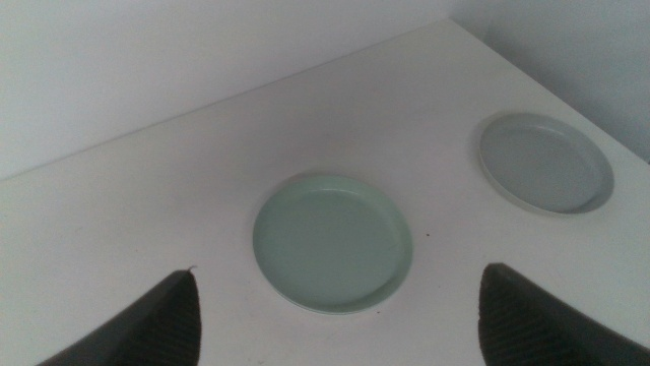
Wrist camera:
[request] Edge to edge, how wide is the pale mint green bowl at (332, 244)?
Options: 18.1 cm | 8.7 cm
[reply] 18.1 cm
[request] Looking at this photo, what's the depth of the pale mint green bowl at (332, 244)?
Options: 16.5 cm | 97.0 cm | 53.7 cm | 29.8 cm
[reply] 53.7 cm
